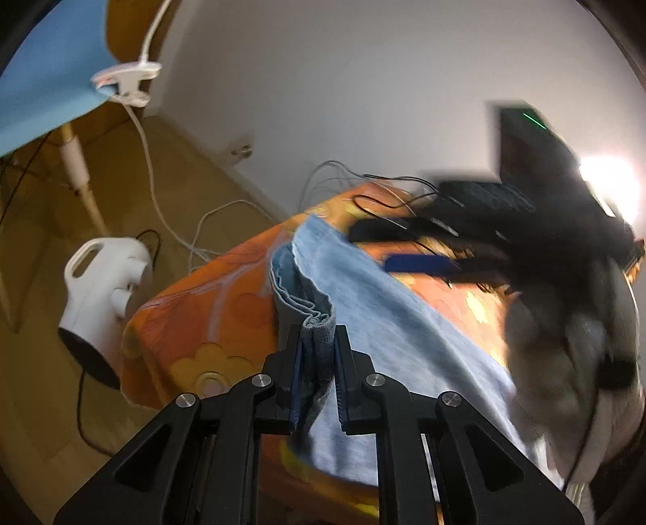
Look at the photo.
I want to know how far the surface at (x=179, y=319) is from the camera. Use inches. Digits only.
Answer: 6.0
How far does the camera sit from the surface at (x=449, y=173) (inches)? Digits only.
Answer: 19.8
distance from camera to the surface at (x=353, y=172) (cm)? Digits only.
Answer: 62.9
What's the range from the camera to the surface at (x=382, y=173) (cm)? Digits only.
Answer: 59.3
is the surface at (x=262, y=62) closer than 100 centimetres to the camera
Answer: Yes
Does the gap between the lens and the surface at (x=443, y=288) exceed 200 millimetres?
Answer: Yes
